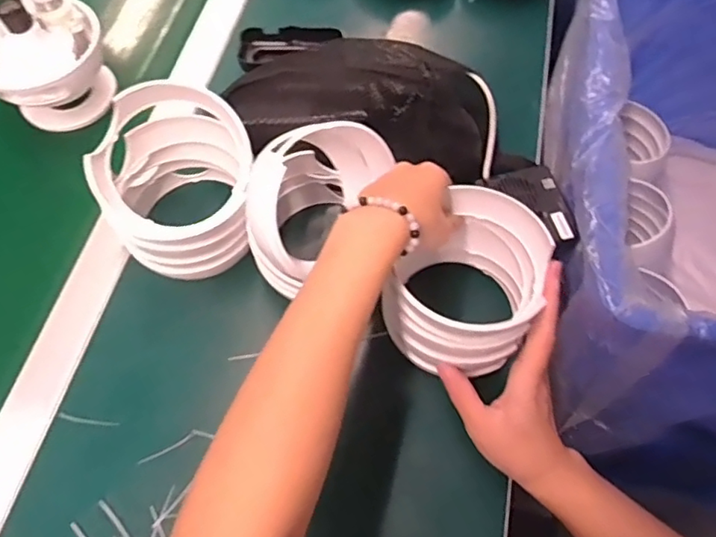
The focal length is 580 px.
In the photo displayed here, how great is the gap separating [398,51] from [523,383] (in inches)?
12.86

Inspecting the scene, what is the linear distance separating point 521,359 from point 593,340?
0.053 metres

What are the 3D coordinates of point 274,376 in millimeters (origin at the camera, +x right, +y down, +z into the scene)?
(-43, 55, 300)

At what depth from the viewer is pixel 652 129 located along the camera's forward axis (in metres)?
0.687

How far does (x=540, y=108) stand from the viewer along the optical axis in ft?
1.922

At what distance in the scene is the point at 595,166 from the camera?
41.5cm

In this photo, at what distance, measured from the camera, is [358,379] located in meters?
0.454

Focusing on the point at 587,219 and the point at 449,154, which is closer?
the point at 587,219

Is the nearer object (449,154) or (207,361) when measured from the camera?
(207,361)

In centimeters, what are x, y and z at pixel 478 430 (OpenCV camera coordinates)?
(8.3, 11.1, 39.8)

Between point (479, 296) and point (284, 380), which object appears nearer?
point (284, 380)

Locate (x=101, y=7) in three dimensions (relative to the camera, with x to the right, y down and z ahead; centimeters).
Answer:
(-62.7, -63.8, 141.9)

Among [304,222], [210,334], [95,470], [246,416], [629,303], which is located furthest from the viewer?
[304,222]

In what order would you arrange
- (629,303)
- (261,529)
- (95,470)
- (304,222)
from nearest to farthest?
1. (261,529)
2. (629,303)
3. (95,470)
4. (304,222)

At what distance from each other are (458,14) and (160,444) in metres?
0.539

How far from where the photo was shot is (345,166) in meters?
0.478

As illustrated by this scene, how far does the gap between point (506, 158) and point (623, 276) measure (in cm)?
20.7

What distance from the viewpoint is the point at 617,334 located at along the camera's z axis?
0.373 meters

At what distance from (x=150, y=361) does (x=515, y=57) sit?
47.4 cm

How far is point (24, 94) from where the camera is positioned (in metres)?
0.530

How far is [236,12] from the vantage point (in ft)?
2.130

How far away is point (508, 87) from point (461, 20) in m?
0.110

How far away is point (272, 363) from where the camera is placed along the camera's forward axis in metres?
0.308
